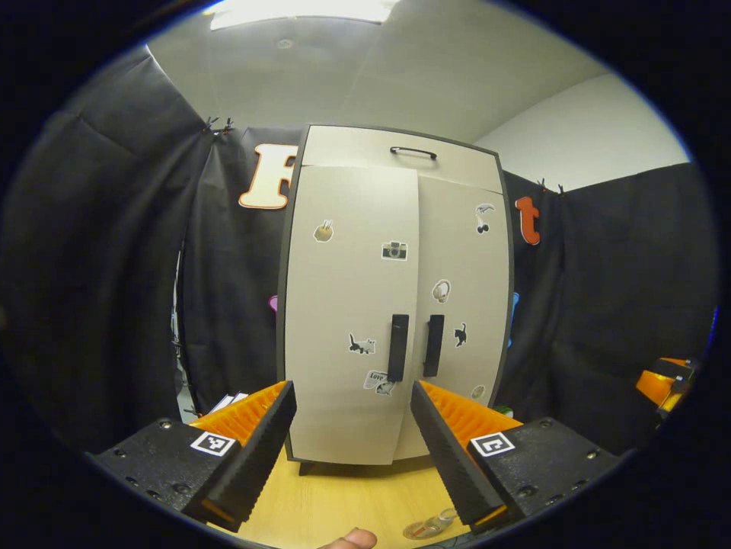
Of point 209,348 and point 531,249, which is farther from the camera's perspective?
point 531,249

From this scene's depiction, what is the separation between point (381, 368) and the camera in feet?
1.373

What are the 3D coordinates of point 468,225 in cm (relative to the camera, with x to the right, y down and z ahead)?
(22.3, -12.0, 48.2)

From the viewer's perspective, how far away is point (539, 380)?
75.7 cm

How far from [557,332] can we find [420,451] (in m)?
0.811

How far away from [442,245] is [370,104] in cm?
194.6

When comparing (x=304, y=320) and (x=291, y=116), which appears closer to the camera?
(x=304, y=320)

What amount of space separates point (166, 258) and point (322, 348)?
0.599 metres

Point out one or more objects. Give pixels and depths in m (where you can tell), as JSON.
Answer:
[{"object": "wooden table", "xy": [341, 496]}, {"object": "cabinet", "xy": [394, 304], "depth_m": 0.434}]

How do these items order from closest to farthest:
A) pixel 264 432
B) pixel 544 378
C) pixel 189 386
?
pixel 264 432
pixel 189 386
pixel 544 378

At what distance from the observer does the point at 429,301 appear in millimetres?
454

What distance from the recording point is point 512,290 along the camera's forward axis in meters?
0.473

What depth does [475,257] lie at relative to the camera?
0.475m

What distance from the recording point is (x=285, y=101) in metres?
1.508

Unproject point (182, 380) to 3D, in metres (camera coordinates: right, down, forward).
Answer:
(-0.663, 0.439, 0.618)

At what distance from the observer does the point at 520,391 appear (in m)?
0.740

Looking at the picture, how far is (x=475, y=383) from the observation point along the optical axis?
44.8 centimetres

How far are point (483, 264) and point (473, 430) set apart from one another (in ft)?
1.496
